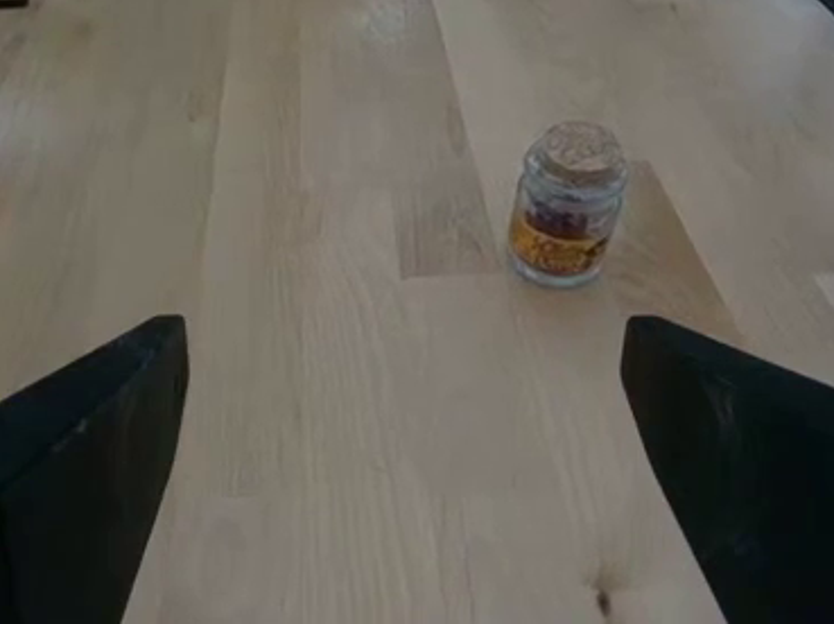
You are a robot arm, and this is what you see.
I need to move sideways to line up with the small cork-topped spice jar, and the move is 7.4 centimeters right.
